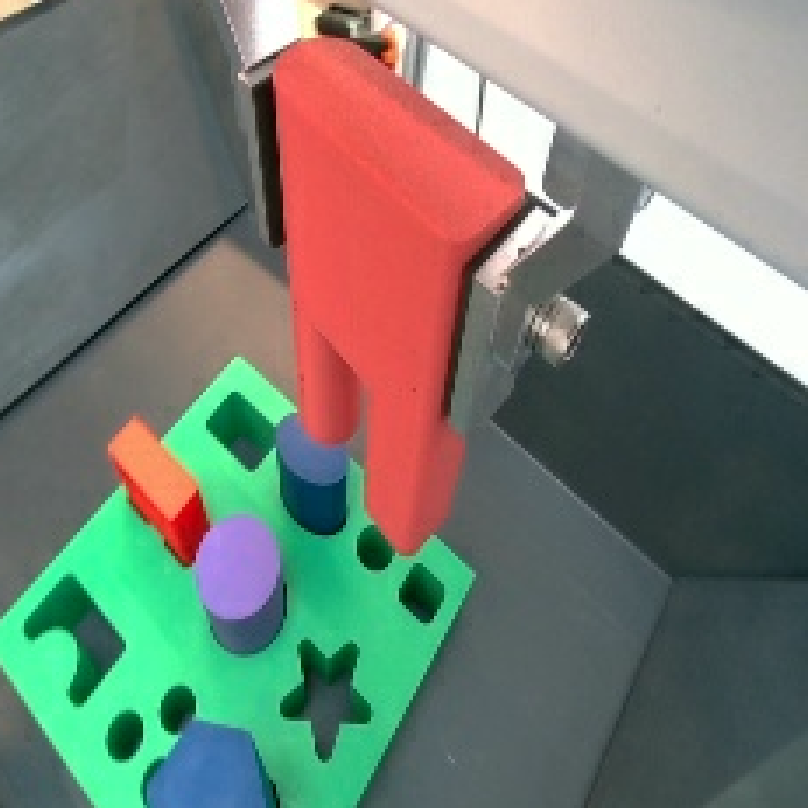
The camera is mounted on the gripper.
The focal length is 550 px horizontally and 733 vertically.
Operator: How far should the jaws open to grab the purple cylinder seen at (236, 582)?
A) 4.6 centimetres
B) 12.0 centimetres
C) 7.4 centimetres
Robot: A) 4.6 centimetres
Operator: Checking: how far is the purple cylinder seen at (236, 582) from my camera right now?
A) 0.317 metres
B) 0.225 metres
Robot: A) 0.317 metres
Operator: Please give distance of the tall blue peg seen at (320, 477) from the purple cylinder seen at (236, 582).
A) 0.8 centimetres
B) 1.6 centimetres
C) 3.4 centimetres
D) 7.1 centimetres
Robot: D) 7.1 centimetres
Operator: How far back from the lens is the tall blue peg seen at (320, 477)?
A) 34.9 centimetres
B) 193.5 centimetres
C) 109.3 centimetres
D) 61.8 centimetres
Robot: A) 34.9 centimetres
